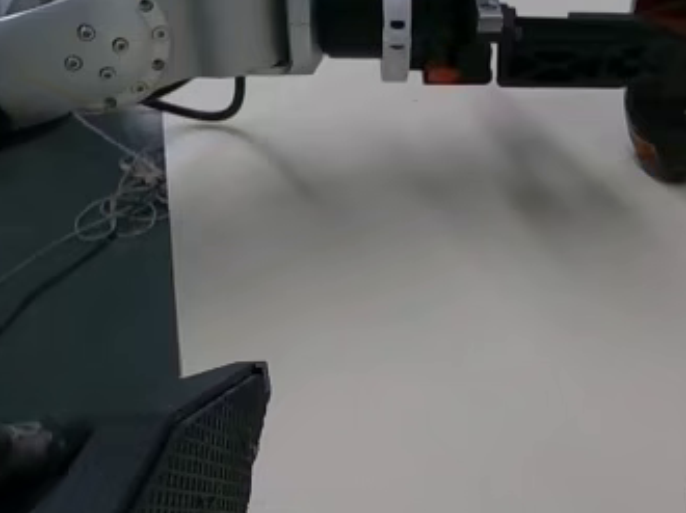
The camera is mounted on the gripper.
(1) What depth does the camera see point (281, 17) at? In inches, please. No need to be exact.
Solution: 13 inches.
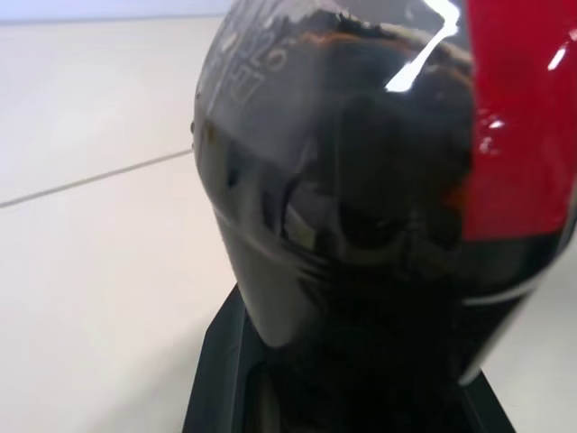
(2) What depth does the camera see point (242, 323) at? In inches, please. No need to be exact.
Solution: 3 inches.
